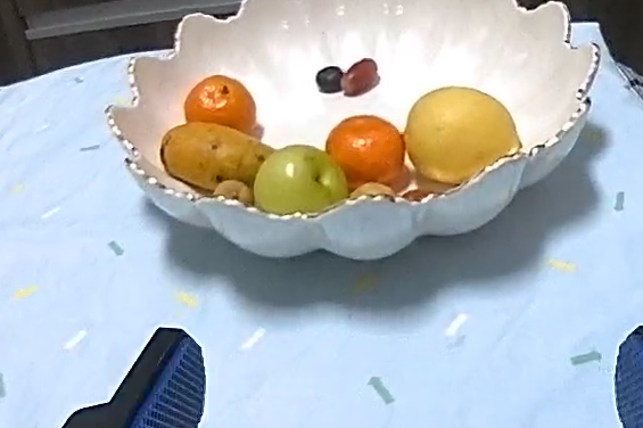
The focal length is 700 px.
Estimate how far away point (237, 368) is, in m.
0.306
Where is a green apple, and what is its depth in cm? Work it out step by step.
Location: (299, 179)
Edges: (254, 179), (346, 179)
Size in pixels = 346 - 254 = 92 px
Real size ~ 4.7 cm
Distance from the camera = focal length * real size / size in pixels = 700 * 4.7 / 92 = 35.8 cm
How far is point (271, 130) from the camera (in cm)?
45.9
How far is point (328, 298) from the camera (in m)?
0.340
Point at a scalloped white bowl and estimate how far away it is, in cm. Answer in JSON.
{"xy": [433, 35], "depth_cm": 50.0}
